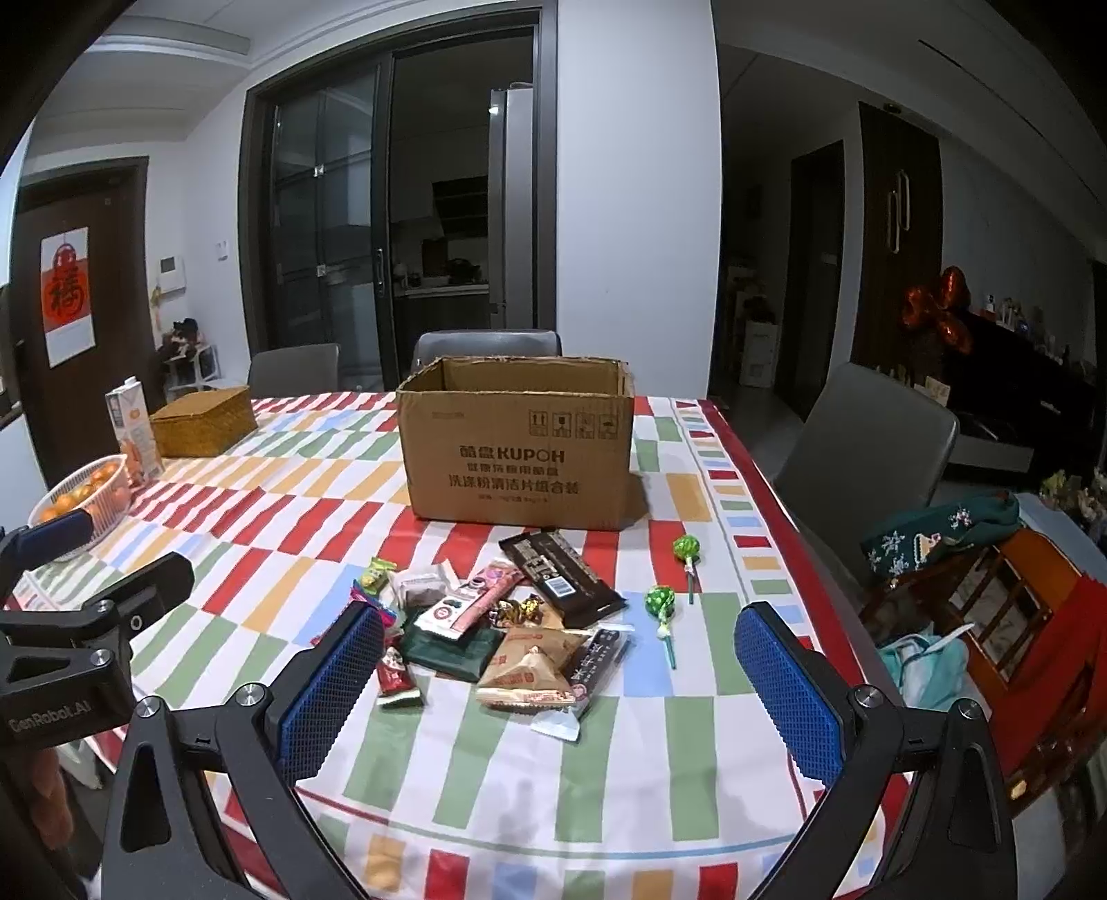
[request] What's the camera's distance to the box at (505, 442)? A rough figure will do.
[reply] I'd say 40 centimetres.
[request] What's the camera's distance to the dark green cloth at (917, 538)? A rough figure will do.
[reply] About 47 centimetres.
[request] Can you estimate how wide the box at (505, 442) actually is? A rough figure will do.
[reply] Around 23 centimetres, I'd say.
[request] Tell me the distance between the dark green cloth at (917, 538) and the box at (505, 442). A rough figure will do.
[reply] That's roughly 60 centimetres.
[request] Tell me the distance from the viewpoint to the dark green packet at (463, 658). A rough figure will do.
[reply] The camera is 29 centimetres from the dark green packet at (463, 658).
